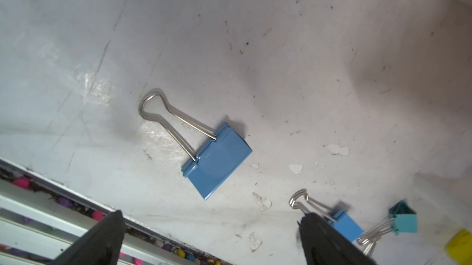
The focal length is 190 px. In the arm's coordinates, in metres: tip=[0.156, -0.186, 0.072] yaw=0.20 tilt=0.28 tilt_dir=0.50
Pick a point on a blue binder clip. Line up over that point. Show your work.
Blue binder clip: pixel (209, 166)
Going straight down, the gripper lands at: (196, 160)
Error right in the picture ≈ 0.008 m
Error up in the picture ≈ -0.005 m
Picture right, in the arm's axes = (cos(yaw), sin(yaw)) = (cos(0.20), sin(0.20)) = (0.980, 0.199)
Picture up, in the arm's axes = (-sin(yaw), cos(yaw)) = (-0.199, 0.980)
Move = error right * picture right + error up * picture up = 0.008 * (0.980, 0.199) + (-0.005) * (-0.199, 0.980) = (0.009, -0.003) m
Goal = tip + move = (0.156, -0.186) + (0.009, -0.003) = (0.165, -0.189) m
Distance to move = sqrt(0.009^2 + (-0.003)^2) = 0.009 m
Lined up to begin with (within 0.02 m)? 0.009 < 0.02, so yes
